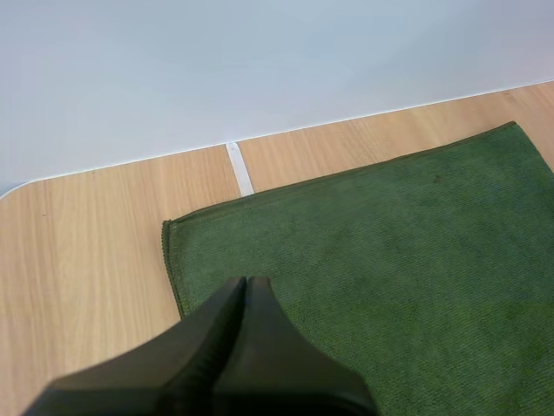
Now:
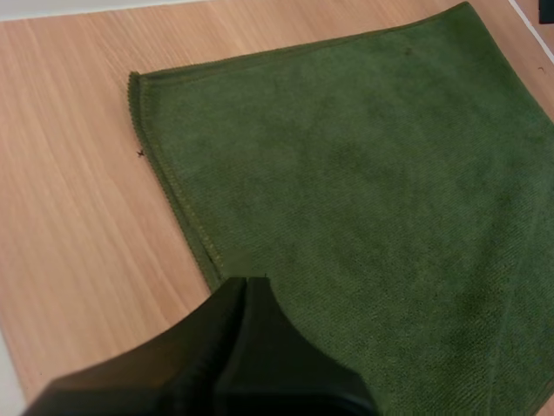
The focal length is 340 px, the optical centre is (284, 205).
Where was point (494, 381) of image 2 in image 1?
out of view
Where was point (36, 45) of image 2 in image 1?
[311, 149]
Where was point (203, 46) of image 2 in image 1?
[413, 146]
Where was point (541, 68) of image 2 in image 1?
out of view
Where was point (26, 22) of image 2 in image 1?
[306, 133]
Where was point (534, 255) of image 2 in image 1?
out of view
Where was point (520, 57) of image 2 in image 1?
out of view
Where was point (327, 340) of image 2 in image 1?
[525, 391]
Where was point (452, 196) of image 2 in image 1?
out of view
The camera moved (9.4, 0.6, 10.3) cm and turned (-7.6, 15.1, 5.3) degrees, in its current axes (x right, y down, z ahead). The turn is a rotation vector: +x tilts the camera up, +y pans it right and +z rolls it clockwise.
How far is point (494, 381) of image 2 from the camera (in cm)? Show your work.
Match in image 1: out of view, so can't triangulate
Depth by eye ~ 24.2 cm
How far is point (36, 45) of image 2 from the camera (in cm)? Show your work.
Match in image 1: (311, 149)
Lens distortion: small
Without the rotation = (311, 149) rotated by (7.6, -15.1, -5.3) degrees = (212, 102)
Parallax in x = 212 - 36 = 176 px
Pixels from centre = 212 - 284 = -72 px
Depth = (focal length * move right - pixels from centre * move ahead) / parallax = (340 * 9.4 - (-72) * 10.3) / 176 = (3196 - (-741.6)) / 176 = 3937.6 / 176 = 22.4 cm
